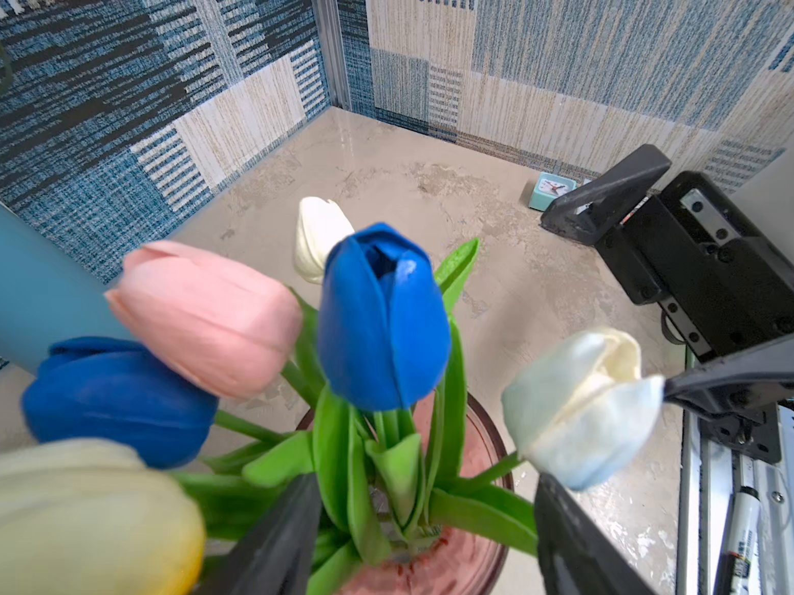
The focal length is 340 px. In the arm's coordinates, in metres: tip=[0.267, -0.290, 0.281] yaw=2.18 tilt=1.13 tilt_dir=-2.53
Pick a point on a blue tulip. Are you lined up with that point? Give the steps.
Blue tulip: at (105, 391)
Going straight down, the gripper lands at: (423, 555)
Offset right in the image ≈ -0.077 m
Offset up in the image ≈ 0.019 m
Image right, in the arm's axes = (cos(yaw), sin(yaw)) = (cos(2.18), sin(2.18)) = (-0.572, 0.820)
Image up, in the arm's axes = (-sin(yaw), cos(yaw)) = (-0.820, -0.572)
Move = offset right · image right + offset up · image up = -0.077 · (-0.572, 0.820) + 0.019 · (-0.820, -0.572) = (0.028, -0.074) m
New position = tip + move = (0.267, -0.290) + (0.028, -0.074) = (0.295, -0.364) m
Distance to move = √(0.028² + (-0.074)²) = 0.079 m
Lined up (within 0.02 m)? 0.079 ≥ 0.02, so no
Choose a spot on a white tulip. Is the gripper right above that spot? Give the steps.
White tulip: at (323, 224)
Going straight down, the gripper lands at: (423, 555)
Offset right in the image ≈ -0.047 m
Offset up in the image ≈ 0.114 m
Image right, in the arm's axes = (cos(yaw), sin(yaw)) = (cos(2.18), sin(2.18)) = (-0.572, 0.820)
Image up, in the arm's axes = (-sin(yaw), cos(yaw)) = (-0.820, -0.572)
Move = offset right · image right + offset up · image up = -0.047 · (-0.572, 0.820) + 0.114 · (-0.820, -0.572) = (-0.067, -0.104) m
New position = tip + move = (0.267, -0.290) + (-0.067, -0.104) = (0.200, -0.394) m
Distance to move = √((-0.067)² + (-0.104)²) = 0.124 m
Lined up (within 0.02 m)? 0.124 ≥ 0.02, so no
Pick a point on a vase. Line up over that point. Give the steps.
Vase: at (436, 582)
Going straight down, the gripper lands at: (423, 555)
Offset right in the image ≈ 0.005 m
Offset up in the image ≈ -0.017 m
Image right, in the arm's axes = (cos(yaw), sin(yaw)) = (cos(2.18), sin(2.18)) = (-0.572, 0.820)
Image up, in the arm's axes = (-sin(yaw), cos(yaw)) = (-0.820, -0.572)
Move = offset right · image right + offset up · image up = 0.005 · (-0.572, 0.820) + (-0.017) · (-0.820, -0.572) = (0.011, 0.014) m
New position = tip + move = (0.267, -0.290) + (0.011, 0.014) = (0.278, -0.276) m
Distance to move = √(0.011² + 0.014²) = 0.018 m
Lined up before moving (within 0.02 m)? 0.018 < 0.02, so yes
